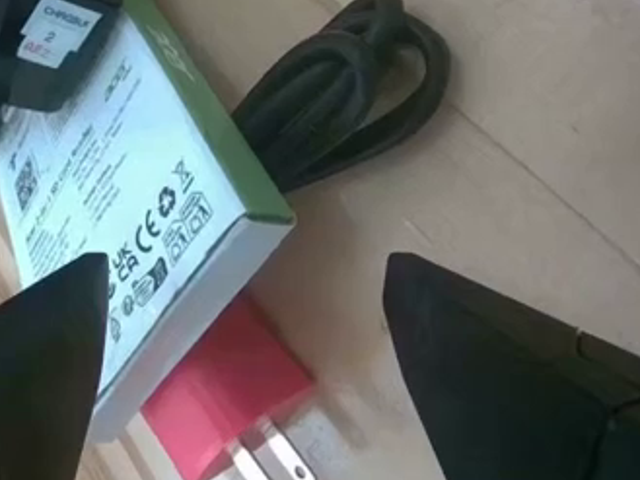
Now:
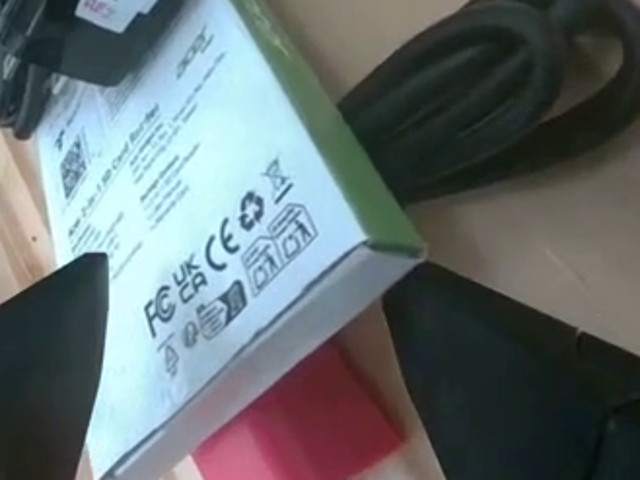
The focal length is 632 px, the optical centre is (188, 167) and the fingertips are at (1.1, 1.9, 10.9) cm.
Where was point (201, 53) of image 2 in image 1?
[122, 80]
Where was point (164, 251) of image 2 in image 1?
[104, 242]
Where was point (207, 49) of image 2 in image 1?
[127, 77]
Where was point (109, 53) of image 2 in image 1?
[49, 85]
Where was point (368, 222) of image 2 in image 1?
[248, 199]
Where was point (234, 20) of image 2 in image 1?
[146, 52]
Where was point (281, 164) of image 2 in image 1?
[185, 163]
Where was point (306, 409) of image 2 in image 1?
[228, 356]
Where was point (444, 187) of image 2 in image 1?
[314, 172]
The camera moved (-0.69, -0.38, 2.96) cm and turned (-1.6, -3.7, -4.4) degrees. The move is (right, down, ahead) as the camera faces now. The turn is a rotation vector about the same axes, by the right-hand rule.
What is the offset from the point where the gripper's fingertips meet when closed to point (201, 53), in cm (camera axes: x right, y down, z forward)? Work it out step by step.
Same point in image 1: (122, 80)
Lens distortion: small
Without the rotation = (122, 80) rotated by (1.6, 3.7, 4.4) degrees = (170, 59)
Shift in x = 170 - 201 = -31 px
Pixels from centre = 170 - 188 = -18 px
Depth = (focal length * move right - pixels from centre * move ahead) / shift = (632 * (-0.69) - (-18) * 2.96) / (-31) = (-436.08 - (-53.28)) / (-31) = -382.8 / (-31) = 12.3 cm
Right of the camera = (x - centre x) * depth / focal length = (201 - 188) * 12.3 / 632 = 0.3 cm
Down from the camera = (y - centre y) * depth / focal length = (53 - 167) * 12.3 / 632 = -2.2 cm
From the fingertips = (right, down, depth) - fingertips = (0.3, -2.2, 12.3) - (1.1, 1.9, 10.9) = (-0.8, -4.1, 1.4) cm
Between the fingers? no
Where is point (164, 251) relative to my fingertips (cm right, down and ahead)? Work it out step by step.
Same point in image 1: (104, 242)
Lens distortion: small
Without the rotation = (104, 242) rotated by (1.6, 3.7, 4.4) degrees = (141, 219)
Shift in y = 219 - 251 = -32 px
Pixels from centre = 219 - 167 = 52 px
Depth = (focal length * move down - pixels from centre * move ahead) / shift = (632 * (-0.38) - 52 * 2.96) / (-32) = (-240.16 - 153.92) / (-32) = -394.08 / (-32) = 12.3 cm
Right of the camera = (x - centre x) * depth / focal length = (164 - 188) * 12.3 / 632 = -0.5 cm
Down from the camera = (y - centre y) * depth / focal length = (251 - 167) * 12.3 / 632 = 1.6 cm
From the fingertips = (right, down, depth) - fingertips = (-0.5, 1.6, 12.3) - (1.1, 1.9, 10.9) = (-1.6, -0.3, 1.4) cm
Between the fingers? maybe
